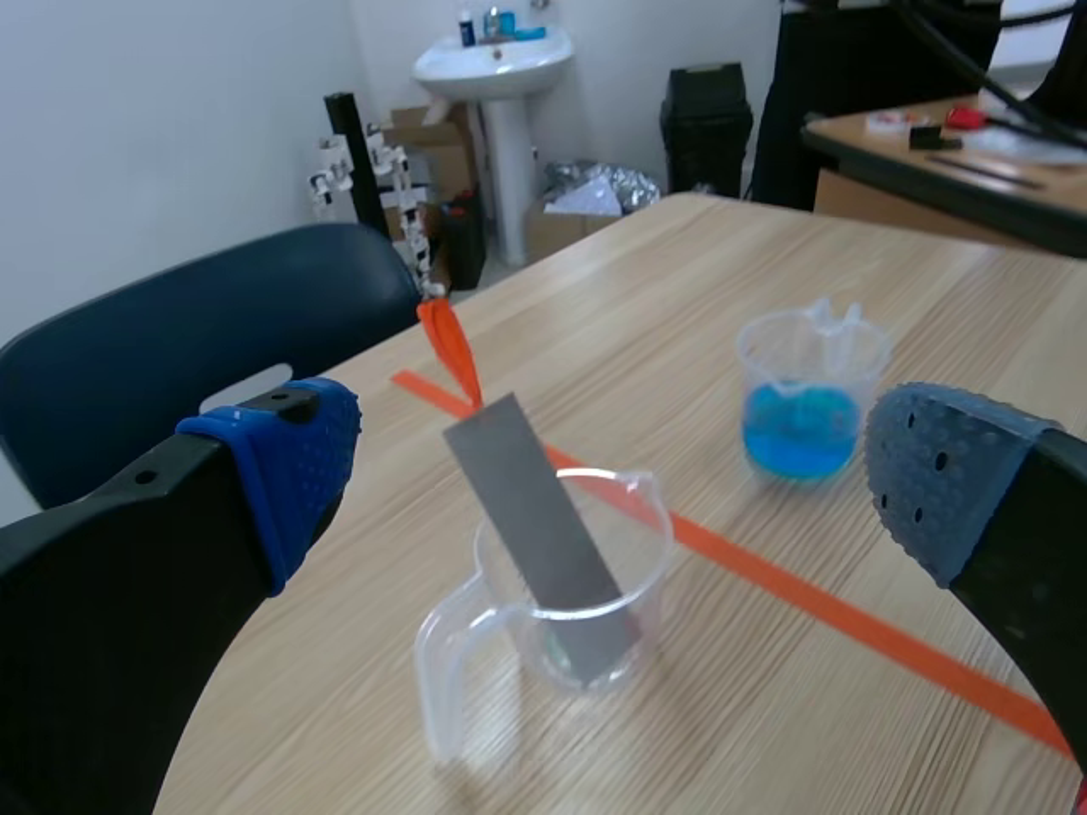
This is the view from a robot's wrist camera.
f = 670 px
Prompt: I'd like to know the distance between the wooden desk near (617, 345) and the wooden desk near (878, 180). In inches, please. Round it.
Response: About 26 inches.

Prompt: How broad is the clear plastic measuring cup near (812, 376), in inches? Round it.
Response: About 3 inches.

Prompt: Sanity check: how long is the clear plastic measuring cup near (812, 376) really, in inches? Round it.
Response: About 5 inches.

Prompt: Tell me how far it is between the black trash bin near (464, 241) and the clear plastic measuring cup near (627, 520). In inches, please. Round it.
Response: About 87 inches.

